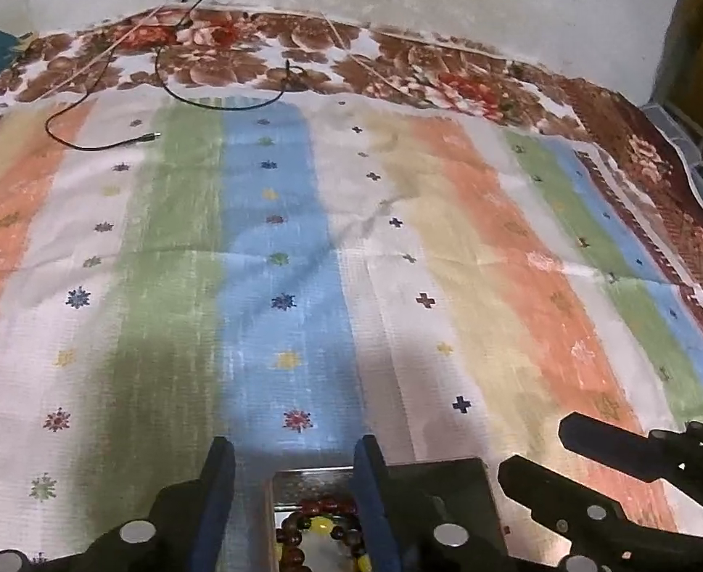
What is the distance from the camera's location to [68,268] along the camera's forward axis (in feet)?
1.214

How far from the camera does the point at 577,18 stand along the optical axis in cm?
93.6

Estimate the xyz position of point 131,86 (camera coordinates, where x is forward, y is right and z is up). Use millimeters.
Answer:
(659, -367, 364)

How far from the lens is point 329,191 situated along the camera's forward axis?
1.787 feet

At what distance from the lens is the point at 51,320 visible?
32.3 cm

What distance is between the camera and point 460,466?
0.262 meters

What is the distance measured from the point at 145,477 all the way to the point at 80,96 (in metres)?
0.671

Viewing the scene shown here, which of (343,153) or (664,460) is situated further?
(343,153)

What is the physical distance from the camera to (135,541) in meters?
0.068

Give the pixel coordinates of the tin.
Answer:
[275,552]

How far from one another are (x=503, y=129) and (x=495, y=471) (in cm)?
70.5

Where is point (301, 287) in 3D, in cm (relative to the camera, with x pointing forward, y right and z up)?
(42.0, -4.7, -0.1)

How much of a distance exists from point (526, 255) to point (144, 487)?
1.631 ft

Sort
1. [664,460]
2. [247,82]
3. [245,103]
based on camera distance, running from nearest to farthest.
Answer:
[664,460]
[245,103]
[247,82]

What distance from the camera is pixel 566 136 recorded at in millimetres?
907

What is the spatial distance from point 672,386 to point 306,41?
0.900 meters

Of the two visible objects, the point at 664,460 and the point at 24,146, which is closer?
the point at 664,460

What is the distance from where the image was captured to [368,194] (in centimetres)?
55.7
